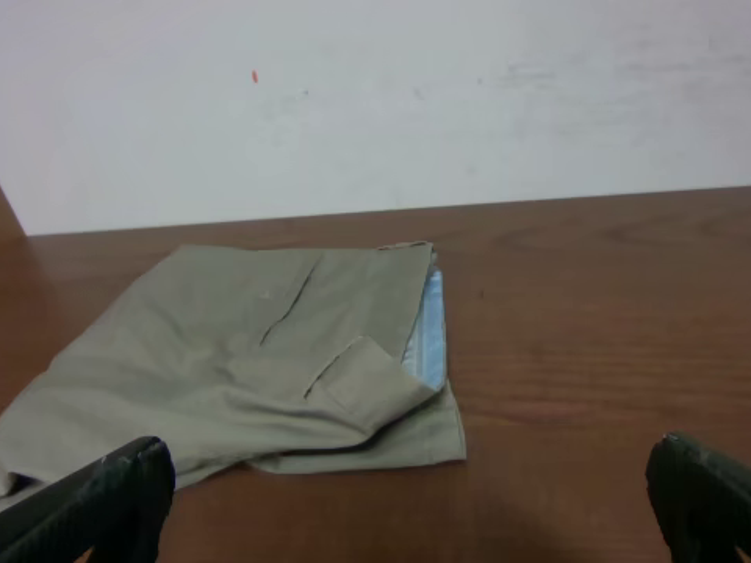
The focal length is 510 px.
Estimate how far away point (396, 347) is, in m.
0.345
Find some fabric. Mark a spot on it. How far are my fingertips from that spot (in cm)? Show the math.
Where the fingertips would meet: at (407, 462), depth: about 9.5 cm
Fabric: at (240, 358), depth: about 35.5 cm
Forward = object depth - fingertip depth = 35.5 - 9.5 = 26.0 cm
Right of the fingertips: about -12.0 cm
Down from the fingertips: about 2.0 cm
Distance = sqrt(forward^2 + right^2 + down^2) = sqrt(26.0^2 + (-12.0)^2 + 2.0^2) = 28.7 cm
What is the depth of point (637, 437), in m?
0.300
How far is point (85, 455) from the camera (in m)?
0.282
